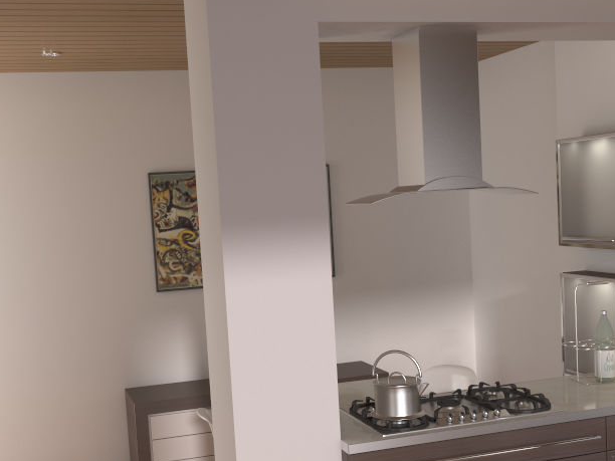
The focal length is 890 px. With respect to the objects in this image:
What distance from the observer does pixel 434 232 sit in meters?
6.62

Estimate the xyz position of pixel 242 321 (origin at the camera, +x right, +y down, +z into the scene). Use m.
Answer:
(-0.23, 0.33, 3.15)

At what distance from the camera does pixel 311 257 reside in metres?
3.23

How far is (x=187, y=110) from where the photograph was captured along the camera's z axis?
19.8ft

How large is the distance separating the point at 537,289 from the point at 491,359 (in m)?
0.85

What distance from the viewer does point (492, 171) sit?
6349mm

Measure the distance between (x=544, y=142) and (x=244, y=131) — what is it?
3108mm

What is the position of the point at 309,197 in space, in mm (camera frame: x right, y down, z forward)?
(5, -118, 3221)

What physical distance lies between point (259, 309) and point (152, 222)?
2.93 metres

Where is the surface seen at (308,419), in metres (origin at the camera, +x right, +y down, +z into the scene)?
(0.00, 0.69, 3.24)

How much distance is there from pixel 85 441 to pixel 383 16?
380cm

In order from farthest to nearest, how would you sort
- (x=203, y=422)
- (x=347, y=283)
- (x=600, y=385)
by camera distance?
(x=347, y=283) → (x=203, y=422) → (x=600, y=385)

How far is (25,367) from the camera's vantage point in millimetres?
5735

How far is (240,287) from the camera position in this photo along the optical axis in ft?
10.3

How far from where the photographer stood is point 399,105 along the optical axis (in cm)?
363

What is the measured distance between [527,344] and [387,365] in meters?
1.05

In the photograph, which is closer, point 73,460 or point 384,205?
point 73,460

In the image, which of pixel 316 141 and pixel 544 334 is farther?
pixel 544 334

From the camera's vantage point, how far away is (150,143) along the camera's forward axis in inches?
235

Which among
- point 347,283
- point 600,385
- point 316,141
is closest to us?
point 316,141

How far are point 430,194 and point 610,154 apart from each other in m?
2.10

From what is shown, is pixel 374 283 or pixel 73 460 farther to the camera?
pixel 374 283

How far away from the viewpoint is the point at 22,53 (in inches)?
198
